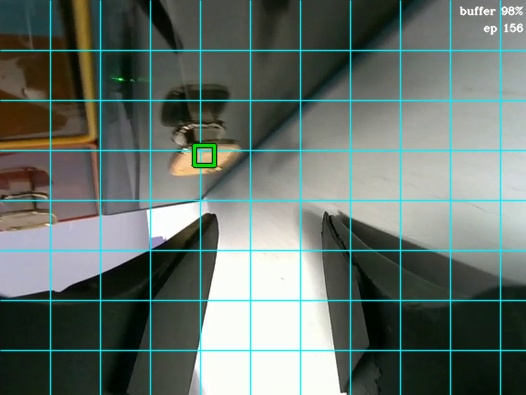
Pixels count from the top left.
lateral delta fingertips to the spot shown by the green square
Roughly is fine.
1 inch left
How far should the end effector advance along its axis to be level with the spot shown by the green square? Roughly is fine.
1 inch
